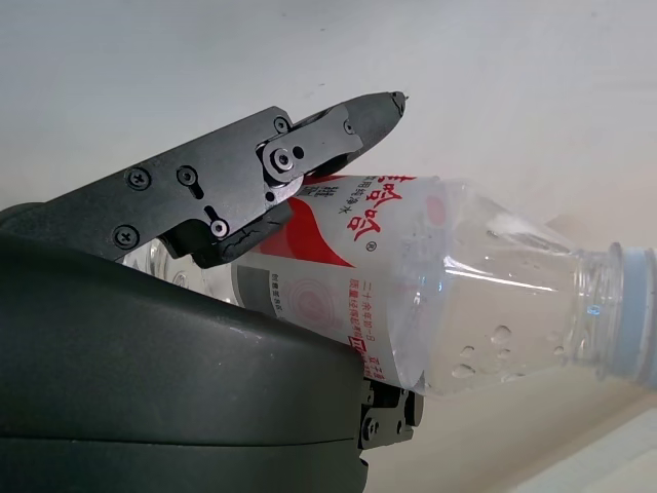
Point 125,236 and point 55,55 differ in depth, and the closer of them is point 125,236.
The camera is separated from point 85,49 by 7.0 inches.
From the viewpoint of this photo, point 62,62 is 7.0 inches away.
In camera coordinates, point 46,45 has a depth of 6.7 inches.
